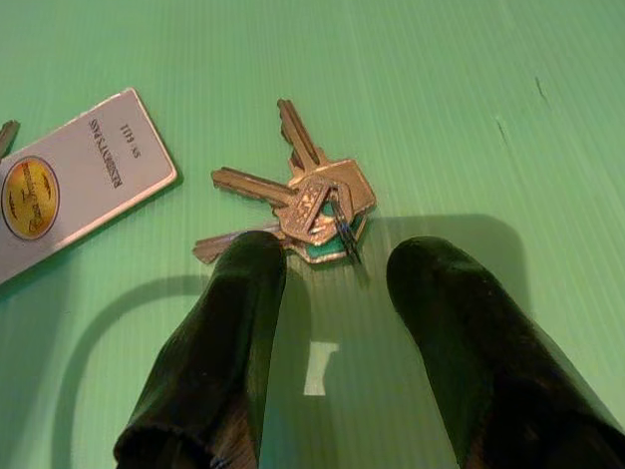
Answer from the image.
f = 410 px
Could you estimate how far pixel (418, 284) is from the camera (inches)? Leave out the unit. 3.8
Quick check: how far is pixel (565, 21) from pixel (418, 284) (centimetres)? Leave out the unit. 10.3
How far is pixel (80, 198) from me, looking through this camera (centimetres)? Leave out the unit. 12.9
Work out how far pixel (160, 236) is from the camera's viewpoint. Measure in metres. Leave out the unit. 0.122
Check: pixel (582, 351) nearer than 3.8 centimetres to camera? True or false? False
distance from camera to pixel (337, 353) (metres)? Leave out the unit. 0.102
